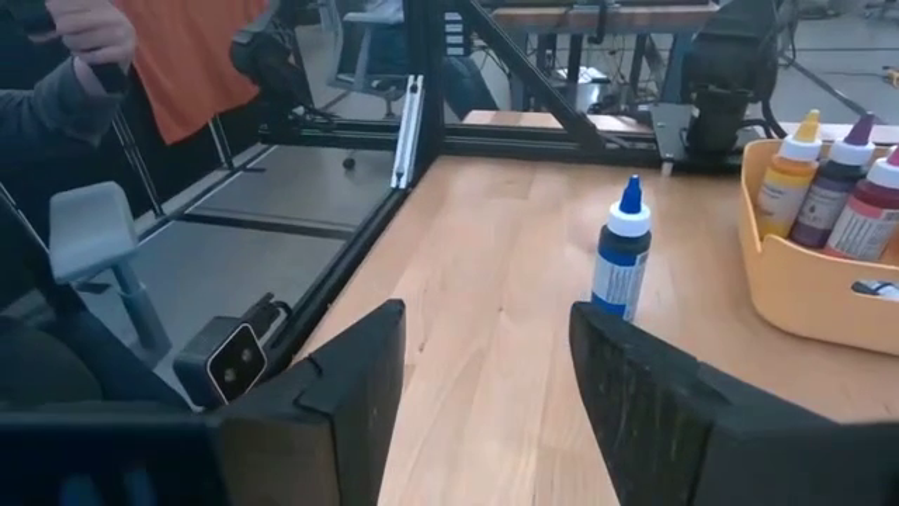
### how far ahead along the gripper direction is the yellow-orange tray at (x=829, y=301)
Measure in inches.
Something like 7.1 in.

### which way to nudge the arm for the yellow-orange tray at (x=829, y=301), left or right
Easy: right.

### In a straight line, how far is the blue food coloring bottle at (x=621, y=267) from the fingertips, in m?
0.244 m in a straight line.

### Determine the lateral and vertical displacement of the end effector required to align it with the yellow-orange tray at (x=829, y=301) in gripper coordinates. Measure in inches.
You'd move 9.7 in to the right and 3.3 in down.

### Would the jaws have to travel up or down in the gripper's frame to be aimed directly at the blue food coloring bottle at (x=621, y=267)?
The gripper should go down.

